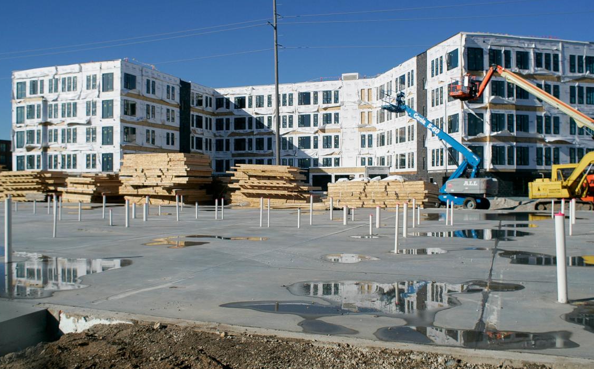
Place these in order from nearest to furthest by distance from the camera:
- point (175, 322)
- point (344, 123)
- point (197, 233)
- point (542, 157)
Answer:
point (175, 322)
point (197, 233)
point (542, 157)
point (344, 123)

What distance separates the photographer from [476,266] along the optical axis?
10062mm

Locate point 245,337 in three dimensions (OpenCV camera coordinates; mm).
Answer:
(-549, 1629, 5472)

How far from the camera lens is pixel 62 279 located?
8619 millimetres

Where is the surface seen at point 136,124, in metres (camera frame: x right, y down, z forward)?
(-17.51, -6.51, 56.49)

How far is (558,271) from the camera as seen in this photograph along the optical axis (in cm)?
682

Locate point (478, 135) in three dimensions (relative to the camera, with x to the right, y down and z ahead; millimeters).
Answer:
(17062, -4620, 48310)

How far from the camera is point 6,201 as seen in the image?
9675mm

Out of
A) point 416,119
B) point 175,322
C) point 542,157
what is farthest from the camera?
point 542,157

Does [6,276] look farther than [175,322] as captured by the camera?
Yes

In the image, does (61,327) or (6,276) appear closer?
(61,327)

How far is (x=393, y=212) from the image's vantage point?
1260 inches

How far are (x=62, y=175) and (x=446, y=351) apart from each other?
46635mm

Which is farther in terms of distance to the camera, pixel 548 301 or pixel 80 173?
pixel 80 173

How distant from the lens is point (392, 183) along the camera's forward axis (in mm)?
36970

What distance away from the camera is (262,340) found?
5.38 metres

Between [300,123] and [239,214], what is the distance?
4197 centimetres

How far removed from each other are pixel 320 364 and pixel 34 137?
62535mm

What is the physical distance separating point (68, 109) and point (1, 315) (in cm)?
5609

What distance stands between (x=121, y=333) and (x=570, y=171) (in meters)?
49.6

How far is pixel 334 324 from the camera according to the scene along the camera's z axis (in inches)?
235

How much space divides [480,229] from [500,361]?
576 inches

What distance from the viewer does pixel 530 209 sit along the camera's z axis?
35447 millimetres
